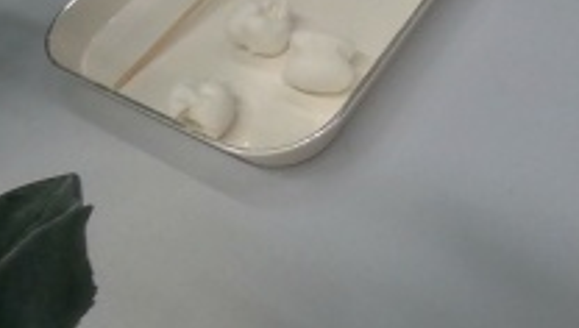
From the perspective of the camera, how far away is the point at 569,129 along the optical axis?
0.20 meters

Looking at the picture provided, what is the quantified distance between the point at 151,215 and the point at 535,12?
16.6 cm

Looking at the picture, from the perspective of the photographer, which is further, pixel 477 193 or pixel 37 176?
pixel 37 176

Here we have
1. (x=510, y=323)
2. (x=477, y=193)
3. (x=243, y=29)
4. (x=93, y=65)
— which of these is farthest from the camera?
(x=93, y=65)

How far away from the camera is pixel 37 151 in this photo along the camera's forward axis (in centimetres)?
25.3

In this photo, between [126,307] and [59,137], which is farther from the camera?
[59,137]

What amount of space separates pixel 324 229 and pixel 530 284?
65mm

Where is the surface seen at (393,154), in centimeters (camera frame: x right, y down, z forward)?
(3.6, -0.3, 21.3)

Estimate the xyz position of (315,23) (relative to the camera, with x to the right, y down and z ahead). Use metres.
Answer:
(0.011, -0.059, 0.258)

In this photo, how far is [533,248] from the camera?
0.599ft

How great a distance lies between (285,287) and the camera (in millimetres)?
193

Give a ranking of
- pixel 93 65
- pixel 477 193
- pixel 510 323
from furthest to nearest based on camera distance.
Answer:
pixel 93 65
pixel 477 193
pixel 510 323

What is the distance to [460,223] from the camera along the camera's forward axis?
19.2cm

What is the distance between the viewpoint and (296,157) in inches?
8.25

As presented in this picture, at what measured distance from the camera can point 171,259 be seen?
0.684 feet

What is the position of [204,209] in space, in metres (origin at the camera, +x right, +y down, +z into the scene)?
(-0.031, 0.017, 0.217)

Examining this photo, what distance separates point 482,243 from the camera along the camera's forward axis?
18.7cm

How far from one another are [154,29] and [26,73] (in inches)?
2.58

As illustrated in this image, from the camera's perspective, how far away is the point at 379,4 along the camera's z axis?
0.26 meters

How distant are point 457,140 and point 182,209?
101 millimetres

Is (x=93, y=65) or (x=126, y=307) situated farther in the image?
(x=93, y=65)

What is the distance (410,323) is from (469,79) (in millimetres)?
96

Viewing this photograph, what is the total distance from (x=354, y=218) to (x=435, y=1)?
10.5 cm
